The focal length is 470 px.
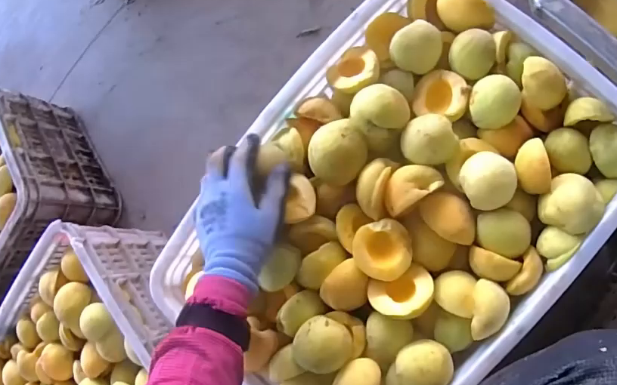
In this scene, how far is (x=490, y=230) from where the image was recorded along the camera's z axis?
1.434 ft

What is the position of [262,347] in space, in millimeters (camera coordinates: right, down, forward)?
(-53, 166, 486)

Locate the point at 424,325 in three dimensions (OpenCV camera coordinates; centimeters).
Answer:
(12.3, 14.0, 46.8)

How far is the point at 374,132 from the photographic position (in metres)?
0.482

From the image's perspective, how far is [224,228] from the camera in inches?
17.32

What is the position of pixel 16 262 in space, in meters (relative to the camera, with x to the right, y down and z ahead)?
(-0.548, 0.092, 0.736)

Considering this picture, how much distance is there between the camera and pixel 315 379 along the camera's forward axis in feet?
1.535

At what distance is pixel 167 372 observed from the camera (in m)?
0.343

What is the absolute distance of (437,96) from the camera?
486 mm

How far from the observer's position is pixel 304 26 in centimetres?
82.8

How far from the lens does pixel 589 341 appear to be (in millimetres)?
268

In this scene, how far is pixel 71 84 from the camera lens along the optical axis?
1004mm
